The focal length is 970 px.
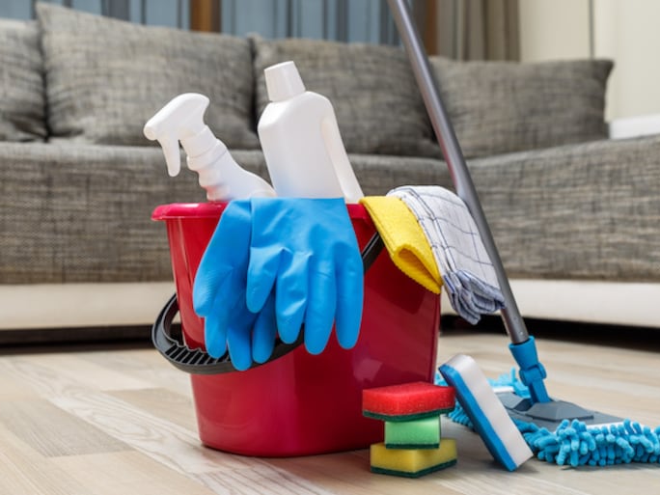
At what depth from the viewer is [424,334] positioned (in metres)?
1.02

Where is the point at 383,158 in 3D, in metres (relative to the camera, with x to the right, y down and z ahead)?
(0.13, -0.22, 2.38)

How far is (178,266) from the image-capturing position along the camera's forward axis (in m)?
1.01

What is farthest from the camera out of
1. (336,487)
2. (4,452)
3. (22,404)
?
(22,404)

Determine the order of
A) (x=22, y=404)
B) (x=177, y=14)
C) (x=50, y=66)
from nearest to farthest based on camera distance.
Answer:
(x=22, y=404) → (x=50, y=66) → (x=177, y=14)

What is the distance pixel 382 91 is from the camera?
2.71m

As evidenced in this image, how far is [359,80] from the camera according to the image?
2.70m

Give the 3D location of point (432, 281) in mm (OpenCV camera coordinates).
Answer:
(102, 34, 961)

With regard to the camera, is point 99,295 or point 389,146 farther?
point 389,146

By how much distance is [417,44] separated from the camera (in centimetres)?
112

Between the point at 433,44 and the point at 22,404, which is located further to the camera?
the point at 433,44

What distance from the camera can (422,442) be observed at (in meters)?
0.88

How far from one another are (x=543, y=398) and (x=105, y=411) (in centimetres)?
57

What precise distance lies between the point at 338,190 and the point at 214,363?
0.21 m

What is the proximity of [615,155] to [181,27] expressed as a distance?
1709 millimetres

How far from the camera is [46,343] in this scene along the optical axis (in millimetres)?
2251

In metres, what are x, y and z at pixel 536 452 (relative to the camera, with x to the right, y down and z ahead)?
(0.20, 0.20, 0.96)

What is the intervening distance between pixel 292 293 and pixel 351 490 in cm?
18

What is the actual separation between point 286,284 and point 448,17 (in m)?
2.91

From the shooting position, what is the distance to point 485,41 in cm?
366

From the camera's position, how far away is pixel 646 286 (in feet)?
6.17

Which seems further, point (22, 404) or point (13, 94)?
point (13, 94)

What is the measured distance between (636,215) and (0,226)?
1254mm
